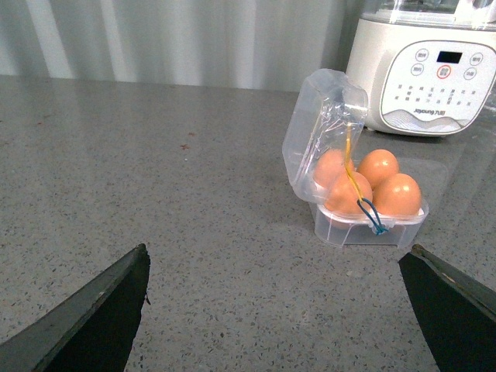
Q1. Please report the left/right offset of the white kitchen appliance from the gripper.
A1. 0.233 m to the right

Q2. How far apart sideways are the gripper tips and the egg @ (398, 195), and in what direction?
A2. 0.119 m to the right

Q3. How far to go forward till I'm level with the egg @ (398, 195)?
A3. 0.146 m

Q4. Along the approach direction, how far must the gripper still advance to reach the white kitchen appliance?
A4. 0.380 m

